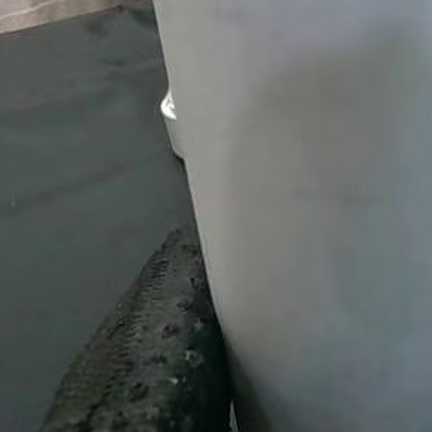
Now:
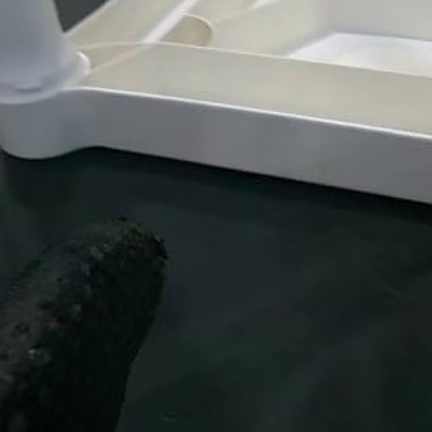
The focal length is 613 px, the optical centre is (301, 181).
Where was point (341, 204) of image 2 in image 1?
out of view
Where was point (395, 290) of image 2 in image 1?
out of view
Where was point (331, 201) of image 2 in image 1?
out of view
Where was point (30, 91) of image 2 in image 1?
out of view
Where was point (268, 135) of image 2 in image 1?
out of view
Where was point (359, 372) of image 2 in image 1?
out of view
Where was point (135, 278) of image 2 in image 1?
on the gripper
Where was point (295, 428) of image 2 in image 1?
out of view
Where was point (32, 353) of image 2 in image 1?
on the gripper
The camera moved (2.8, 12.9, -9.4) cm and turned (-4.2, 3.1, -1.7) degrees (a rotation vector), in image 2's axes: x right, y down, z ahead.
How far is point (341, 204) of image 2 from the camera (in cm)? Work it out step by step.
Match in image 1: out of view, so can't triangulate
Estimated depth ≈ 24.5 cm
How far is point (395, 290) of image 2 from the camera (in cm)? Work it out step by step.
Match in image 1: out of view, so can't triangulate
Estimated depth ≈ 21.0 cm
